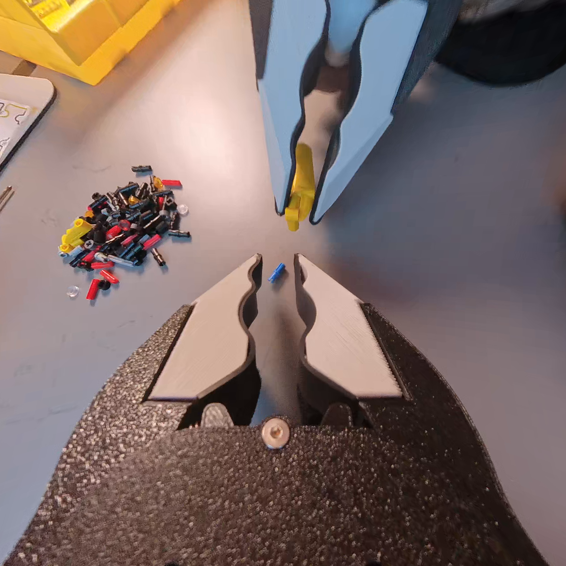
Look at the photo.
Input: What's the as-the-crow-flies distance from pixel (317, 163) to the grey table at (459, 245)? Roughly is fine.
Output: Close to 12 cm.
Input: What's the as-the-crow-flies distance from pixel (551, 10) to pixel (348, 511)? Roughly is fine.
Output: Close to 35 cm.
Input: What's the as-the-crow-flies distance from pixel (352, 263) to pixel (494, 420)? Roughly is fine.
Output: Close to 12 cm.
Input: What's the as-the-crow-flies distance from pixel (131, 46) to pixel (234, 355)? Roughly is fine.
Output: Close to 38 cm.
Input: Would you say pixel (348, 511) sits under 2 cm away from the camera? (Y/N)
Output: N
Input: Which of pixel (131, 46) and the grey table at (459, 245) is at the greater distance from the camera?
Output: I'd go with pixel (131, 46).
